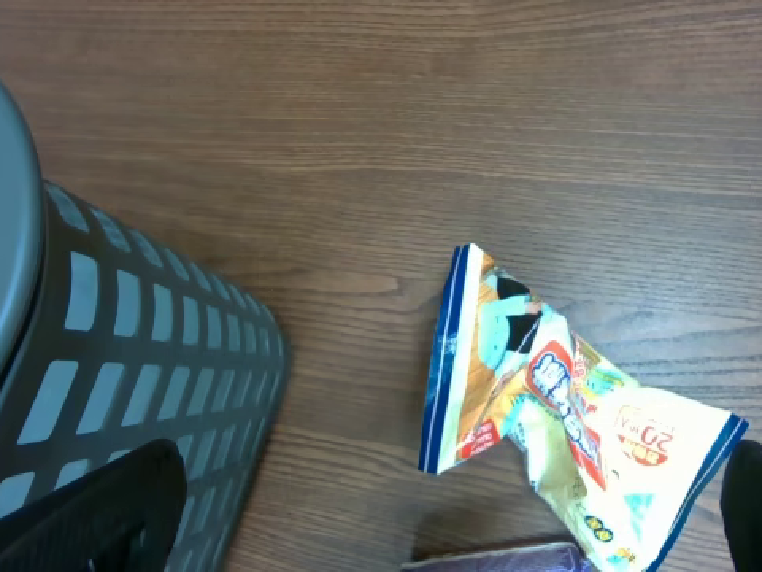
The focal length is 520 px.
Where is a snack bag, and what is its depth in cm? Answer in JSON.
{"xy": [627, 445], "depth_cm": 31.6}
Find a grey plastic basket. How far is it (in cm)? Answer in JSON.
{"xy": [110, 350], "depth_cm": 18.4}
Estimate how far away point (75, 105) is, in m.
0.477
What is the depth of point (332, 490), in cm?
37.6
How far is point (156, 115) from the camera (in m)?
0.462
